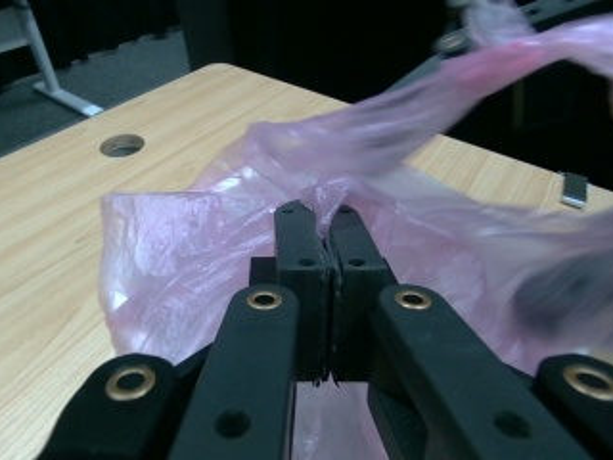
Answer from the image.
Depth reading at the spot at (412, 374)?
About 2.5 in
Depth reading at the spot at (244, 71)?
About 24.4 in
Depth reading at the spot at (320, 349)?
About 3.4 in
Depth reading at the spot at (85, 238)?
About 13.9 in
